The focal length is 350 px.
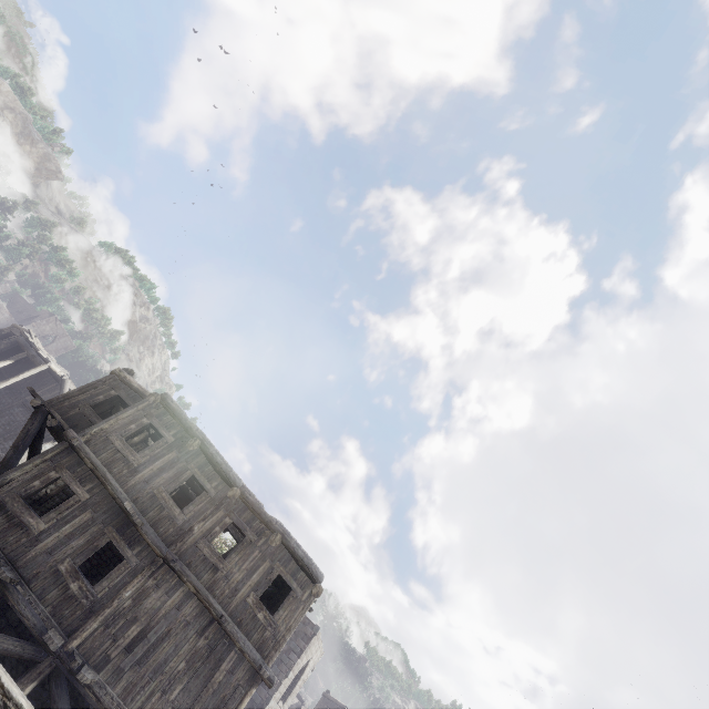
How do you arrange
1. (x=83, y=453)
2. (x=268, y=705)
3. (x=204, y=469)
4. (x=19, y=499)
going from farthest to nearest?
(x=268, y=705)
(x=204, y=469)
(x=83, y=453)
(x=19, y=499)

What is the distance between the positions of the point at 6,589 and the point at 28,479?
2.70 meters

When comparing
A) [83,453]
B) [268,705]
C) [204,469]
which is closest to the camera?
[83,453]

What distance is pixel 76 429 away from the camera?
13062 mm

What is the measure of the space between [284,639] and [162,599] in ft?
13.0

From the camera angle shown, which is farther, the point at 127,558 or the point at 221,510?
the point at 221,510

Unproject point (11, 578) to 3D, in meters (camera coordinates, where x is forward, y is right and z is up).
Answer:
(8.77, -8.48, -5.55)

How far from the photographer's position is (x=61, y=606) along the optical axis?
9.28 metres

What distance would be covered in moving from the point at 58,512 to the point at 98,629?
3.31 m

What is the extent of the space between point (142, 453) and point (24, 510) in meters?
3.01

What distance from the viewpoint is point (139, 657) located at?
375 inches

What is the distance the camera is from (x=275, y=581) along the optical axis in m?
15.7

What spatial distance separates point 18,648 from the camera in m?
8.56

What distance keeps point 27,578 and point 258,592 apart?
6142 millimetres

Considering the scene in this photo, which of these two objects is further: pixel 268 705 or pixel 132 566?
pixel 268 705

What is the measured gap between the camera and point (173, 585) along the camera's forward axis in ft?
34.6

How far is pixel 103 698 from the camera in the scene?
8.84m

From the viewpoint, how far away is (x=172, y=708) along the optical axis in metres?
9.41

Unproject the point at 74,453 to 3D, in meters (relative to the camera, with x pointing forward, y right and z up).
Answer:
(10.86, -8.57, -3.04)

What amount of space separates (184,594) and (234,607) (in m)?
1.58

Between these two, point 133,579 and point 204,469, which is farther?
point 204,469

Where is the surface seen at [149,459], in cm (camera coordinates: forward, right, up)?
(1180, -684, -348)

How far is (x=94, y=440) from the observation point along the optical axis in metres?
11.3
